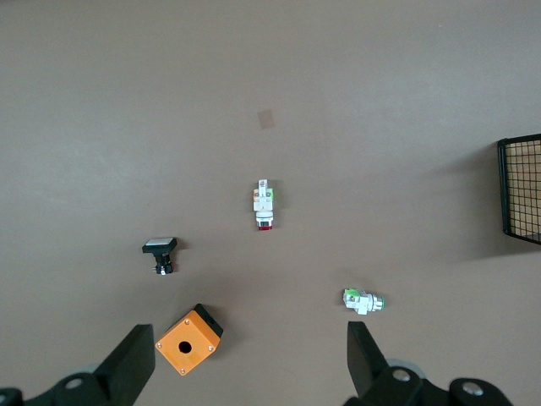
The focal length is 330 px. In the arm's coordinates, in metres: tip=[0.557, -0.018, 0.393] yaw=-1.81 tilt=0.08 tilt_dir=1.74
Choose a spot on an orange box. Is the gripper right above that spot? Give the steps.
Orange box: pixel (188, 342)
Spot straight below the gripper: (284, 215)
Error right in the image: about -0.154 m
Error up in the image: about -0.197 m
Image right, in the arm's axes = (cos(yaw), sin(yaw)) = (cos(-1.81), sin(-1.81)) = (-0.237, -0.972)
Image up, in the arm's axes = (-sin(yaw), cos(yaw)) = (0.972, -0.237)
Move = error right * image right + error up * image up = -0.154 * (-0.237, -0.972) + (-0.197) * (0.972, -0.237) = (-0.155, 0.196) m
Goal = tip + move = (0.557, -0.018) + (-0.155, 0.196) = (0.402, 0.178) m
Length of the move = sqrt((-0.155)^2 + 0.196^2) = 0.250 m
Lined up (within 0.02 m)? 0.250 >= 0.02, so no
